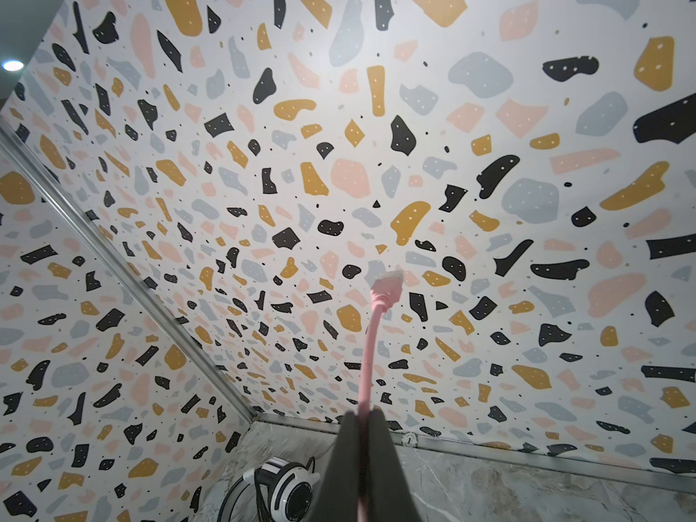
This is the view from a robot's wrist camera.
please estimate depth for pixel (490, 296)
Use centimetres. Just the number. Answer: 41.4
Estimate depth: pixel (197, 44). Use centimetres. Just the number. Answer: 40.5
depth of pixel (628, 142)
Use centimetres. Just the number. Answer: 26.5
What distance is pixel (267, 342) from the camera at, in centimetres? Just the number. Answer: 73.8
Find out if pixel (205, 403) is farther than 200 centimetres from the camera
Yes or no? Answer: no
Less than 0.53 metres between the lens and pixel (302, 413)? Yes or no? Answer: no
